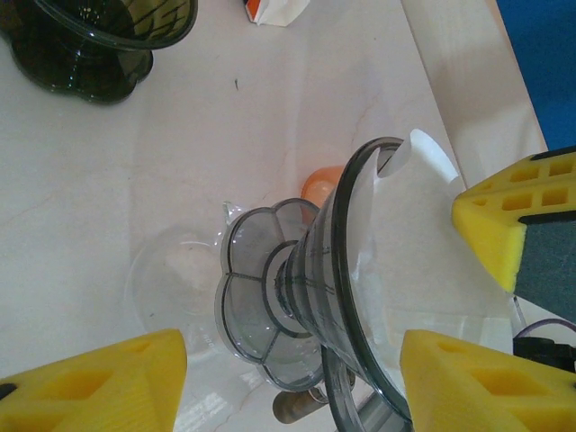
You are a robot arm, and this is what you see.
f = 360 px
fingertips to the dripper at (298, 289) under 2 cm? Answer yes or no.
no
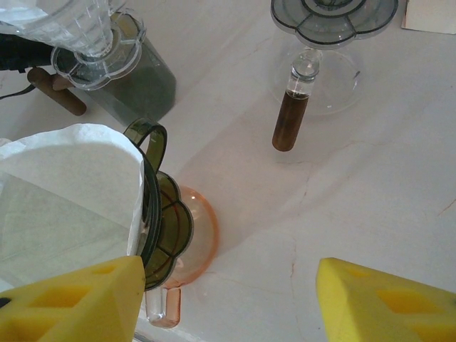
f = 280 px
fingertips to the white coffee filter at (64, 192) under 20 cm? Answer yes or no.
yes
